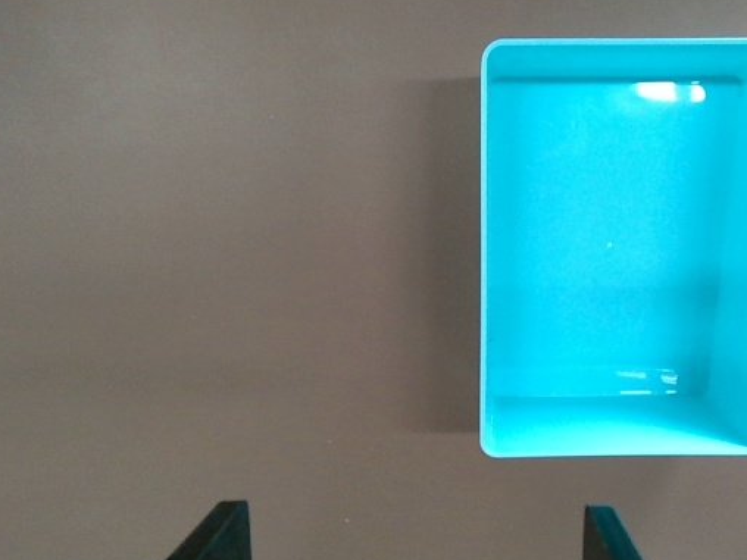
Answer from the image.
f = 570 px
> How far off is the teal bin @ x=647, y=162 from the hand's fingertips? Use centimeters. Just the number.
43.8
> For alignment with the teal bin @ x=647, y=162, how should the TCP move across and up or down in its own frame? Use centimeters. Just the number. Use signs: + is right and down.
18.4, -15.3
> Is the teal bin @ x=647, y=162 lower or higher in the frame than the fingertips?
higher
